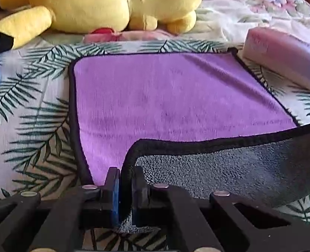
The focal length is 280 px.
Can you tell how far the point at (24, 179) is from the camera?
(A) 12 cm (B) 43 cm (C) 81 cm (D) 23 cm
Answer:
(D) 23 cm
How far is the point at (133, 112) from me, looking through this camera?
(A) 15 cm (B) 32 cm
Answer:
(B) 32 cm
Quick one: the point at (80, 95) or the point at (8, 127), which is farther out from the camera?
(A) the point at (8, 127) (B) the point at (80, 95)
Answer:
(B) the point at (80, 95)
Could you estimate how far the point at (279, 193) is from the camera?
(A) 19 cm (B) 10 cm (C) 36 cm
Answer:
(A) 19 cm
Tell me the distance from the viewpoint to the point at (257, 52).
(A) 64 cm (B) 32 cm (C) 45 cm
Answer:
(C) 45 cm
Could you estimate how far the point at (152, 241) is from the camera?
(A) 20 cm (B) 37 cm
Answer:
(A) 20 cm
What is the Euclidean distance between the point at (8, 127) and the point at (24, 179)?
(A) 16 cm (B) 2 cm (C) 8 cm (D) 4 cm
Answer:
(C) 8 cm
